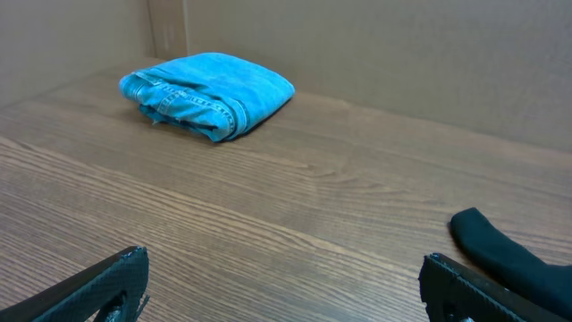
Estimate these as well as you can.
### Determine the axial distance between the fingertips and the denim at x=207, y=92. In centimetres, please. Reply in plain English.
The axial distance from the jaws to the denim at x=207, y=92 is 35.8 cm.

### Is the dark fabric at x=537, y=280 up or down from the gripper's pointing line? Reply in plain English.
For pointing at the dark fabric at x=537, y=280, the required vertical shift in the tool frame is down.

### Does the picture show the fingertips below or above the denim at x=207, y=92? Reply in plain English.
The fingertips appear below the denim at x=207, y=92 in the picture.

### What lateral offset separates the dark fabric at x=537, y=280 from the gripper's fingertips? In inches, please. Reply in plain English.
Relative to the jaws, the side-to-side position of the dark fabric at x=537, y=280 is 9.3 in to the right.

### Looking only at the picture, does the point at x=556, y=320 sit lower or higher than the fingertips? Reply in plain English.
In the picture, the point at x=556, y=320 appears lower than the fingertips.

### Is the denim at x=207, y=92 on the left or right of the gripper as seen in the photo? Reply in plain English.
To reach the denim at x=207, y=92, the hand has to go left.

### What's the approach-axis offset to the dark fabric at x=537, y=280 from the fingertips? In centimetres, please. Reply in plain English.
Measured along the approach axis, the fingertips are short of the dark fabric at x=537, y=280 by 12.3 cm.

